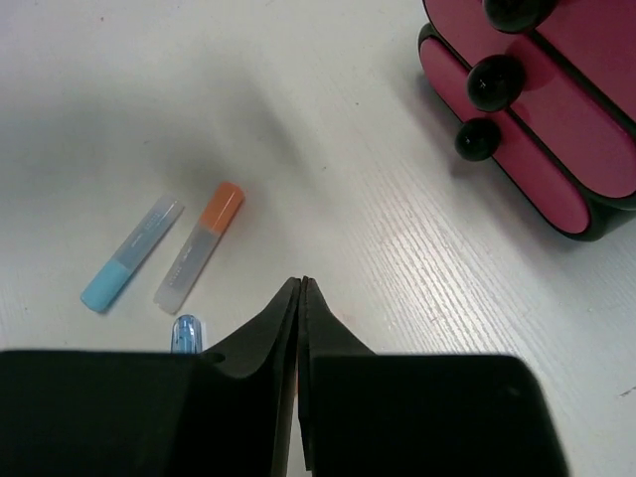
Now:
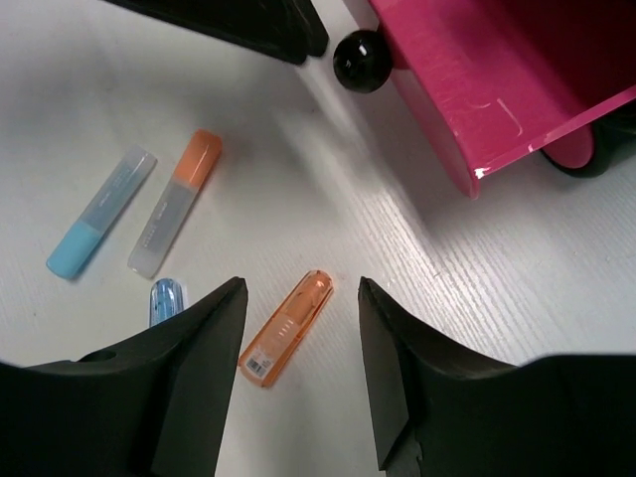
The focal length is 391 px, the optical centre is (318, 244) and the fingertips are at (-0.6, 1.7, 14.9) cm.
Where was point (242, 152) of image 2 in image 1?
[262, 202]
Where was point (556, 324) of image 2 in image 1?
[543, 369]
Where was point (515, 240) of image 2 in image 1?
[505, 290]
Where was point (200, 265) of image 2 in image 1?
[219, 304]
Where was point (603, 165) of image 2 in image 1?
[599, 233]
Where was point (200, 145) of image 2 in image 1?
[224, 194]
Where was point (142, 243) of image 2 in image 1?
[168, 282]
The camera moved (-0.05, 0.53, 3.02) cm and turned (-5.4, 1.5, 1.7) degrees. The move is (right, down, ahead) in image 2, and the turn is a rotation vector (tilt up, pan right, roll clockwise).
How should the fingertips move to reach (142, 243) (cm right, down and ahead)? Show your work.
Same point in image 1: (168, 282)
Lens distortion: small
Without the rotation = (168, 282) rotated by (5.4, -1.5, -1.7) degrees = (158, 250)
Parallax in x = 158 − 142 = 16 px
Pixels from centre = 158 − 318 = -160 px
Depth = (focal length × move right − pixels from centre × move ahead) ÷ parallax = (391 × (-0.05) − (-160) × 3.02) ÷ 16 = (-19.55 − (-483.2)) ÷ 16 = 463.65 ÷ 16 = 29.0 cm
Right of the camera = (x − centre x) × depth ÷ focal length = (142 − 318) × 29.0 ÷ 391 = -13.1 cm
Down from the camera = (y − centre y) × depth ÷ focal length = (243 − 244) × 29.0 ÷ 391 = -0.1 cm
Offset = (right, down, depth) − fingertips = (-13.1, -0.1, 29.0) − (-0.6, 1.7, 14.9) = (-12.5, -1.8, 14.1) cm
Between the fingers? no
